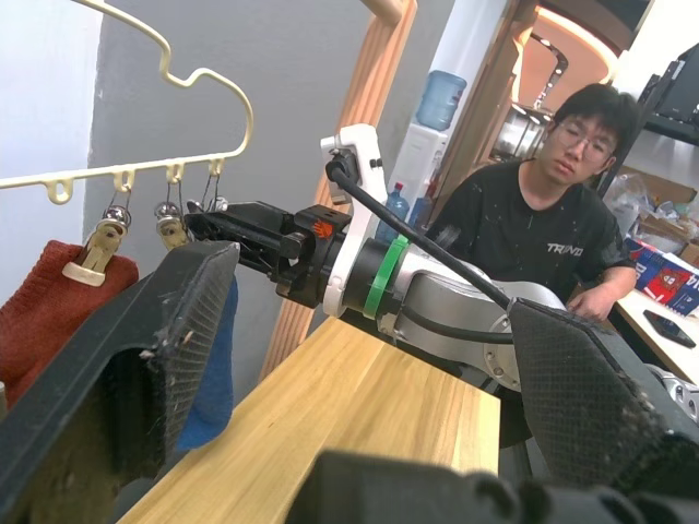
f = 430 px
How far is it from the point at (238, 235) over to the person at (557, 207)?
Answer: ~97.1 centimeters
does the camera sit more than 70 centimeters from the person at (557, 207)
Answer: yes
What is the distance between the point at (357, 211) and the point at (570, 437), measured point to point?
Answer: Around 17.9 centimeters.
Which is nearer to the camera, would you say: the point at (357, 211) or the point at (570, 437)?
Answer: The point at (570, 437) is nearer.
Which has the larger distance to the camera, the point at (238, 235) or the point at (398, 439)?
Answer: That would be the point at (398, 439).
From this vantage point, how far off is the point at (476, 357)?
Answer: I'd say 24.8 centimeters.
